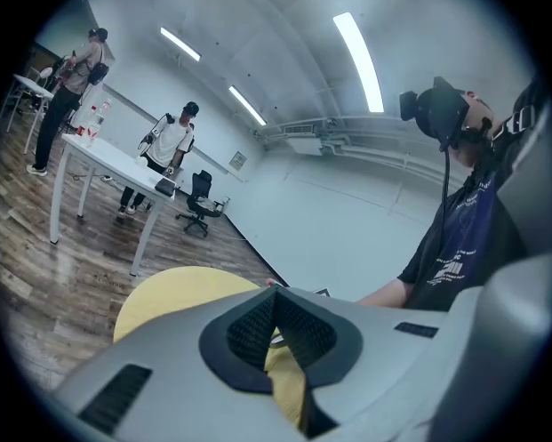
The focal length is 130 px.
i need the depth for the yellow tabletop located at <170, 291>
About 1.0 feet.
Depth estimate for the surface at <390, 205>, please.
About 6.7 feet.
What's the camera's distance to the surface at <196, 237>?
About 7.4 feet.
Find the distance between the surface at <276, 276> and the yellow tabletop located at <170, 291>.
About 9.2 feet.
Please report the distance between the lens and the surface at <358, 184>.
About 8.4 feet.
In this picture, how far from the camera is the surface at <383, 191>?
About 7.2 feet.
Q: distance between the surface at <220, 112> and the surface at <358, 184>?
About 16.1 feet.
